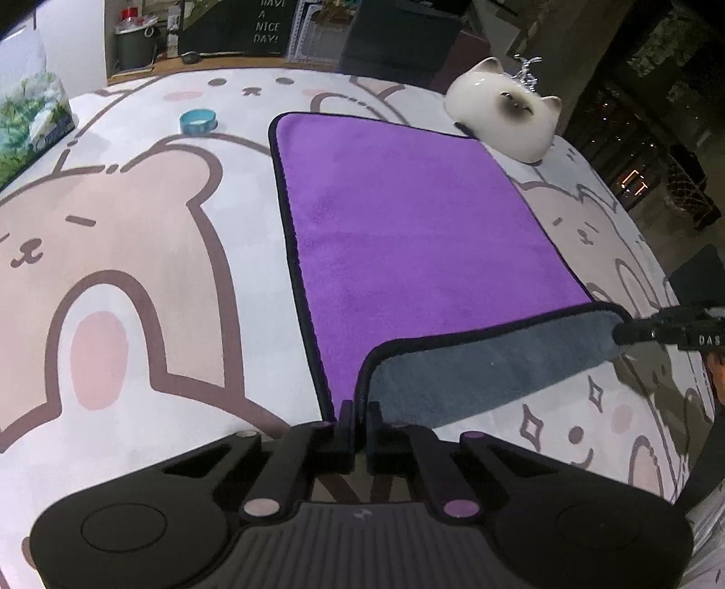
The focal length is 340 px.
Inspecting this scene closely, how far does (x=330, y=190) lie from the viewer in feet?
0.836

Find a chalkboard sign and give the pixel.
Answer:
[268,22]

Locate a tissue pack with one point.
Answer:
[27, 118]

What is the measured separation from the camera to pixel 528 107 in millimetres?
344

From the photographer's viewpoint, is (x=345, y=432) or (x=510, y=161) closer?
(x=345, y=432)

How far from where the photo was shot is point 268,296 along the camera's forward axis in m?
0.205

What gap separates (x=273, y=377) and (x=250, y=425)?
30mm

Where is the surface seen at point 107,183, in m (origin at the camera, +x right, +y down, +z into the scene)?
(-0.213, -0.124, 0.204)

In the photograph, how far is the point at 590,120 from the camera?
1.953 m

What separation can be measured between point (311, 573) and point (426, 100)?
0.548 metres

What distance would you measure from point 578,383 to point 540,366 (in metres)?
0.063

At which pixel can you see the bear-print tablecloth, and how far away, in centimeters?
(135, 253), 18.8 centimeters

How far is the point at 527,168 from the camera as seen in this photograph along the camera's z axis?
0.413 meters

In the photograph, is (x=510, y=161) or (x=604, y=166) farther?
(x=604, y=166)

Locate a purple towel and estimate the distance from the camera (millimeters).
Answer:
[408,226], 262 millimeters

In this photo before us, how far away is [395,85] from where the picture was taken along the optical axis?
16.35 inches

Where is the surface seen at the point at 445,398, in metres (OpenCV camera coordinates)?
(0.051, 0.040, 0.198)

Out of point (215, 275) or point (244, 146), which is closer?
point (215, 275)

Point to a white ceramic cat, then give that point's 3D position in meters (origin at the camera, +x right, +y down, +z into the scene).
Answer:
(503, 113), at (0.192, -0.295, 0.359)

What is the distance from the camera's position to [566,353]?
0.246m

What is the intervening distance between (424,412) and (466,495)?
128 mm

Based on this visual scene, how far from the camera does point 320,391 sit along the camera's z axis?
0.183 meters
